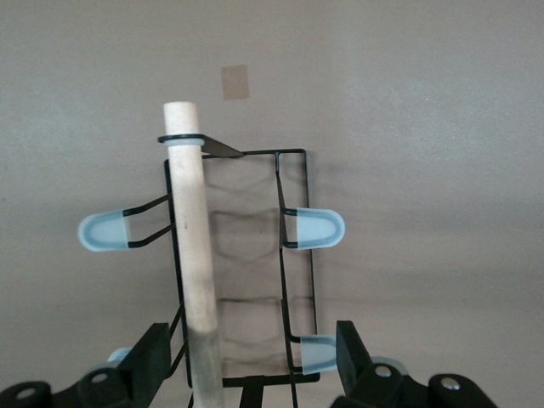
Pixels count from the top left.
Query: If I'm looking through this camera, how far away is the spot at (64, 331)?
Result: 33 cm
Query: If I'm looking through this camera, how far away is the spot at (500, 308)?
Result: 32 cm
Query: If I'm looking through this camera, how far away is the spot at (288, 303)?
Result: 32 cm
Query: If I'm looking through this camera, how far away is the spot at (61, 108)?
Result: 31 cm
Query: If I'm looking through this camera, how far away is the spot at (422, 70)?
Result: 29 cm
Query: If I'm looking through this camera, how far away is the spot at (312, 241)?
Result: 17 cm
